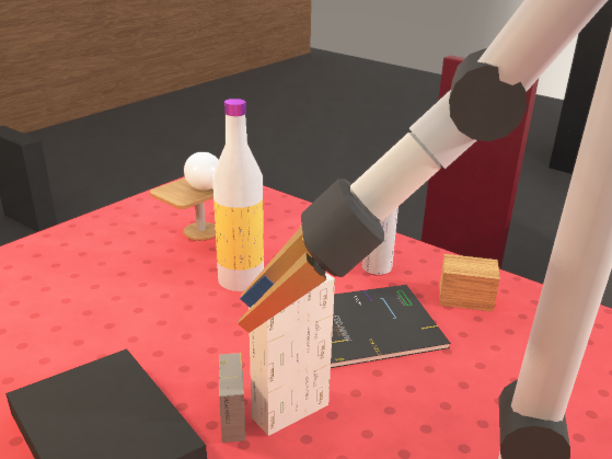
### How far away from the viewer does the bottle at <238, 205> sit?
about 99.4 centimeters

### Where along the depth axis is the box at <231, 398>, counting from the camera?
about 73.6 centimeters

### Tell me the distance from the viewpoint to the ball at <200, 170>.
about 114.1 centimeters

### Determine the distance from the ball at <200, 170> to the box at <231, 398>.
about 51.0 centimeters

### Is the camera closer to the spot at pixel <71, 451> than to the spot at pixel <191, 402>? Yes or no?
yes

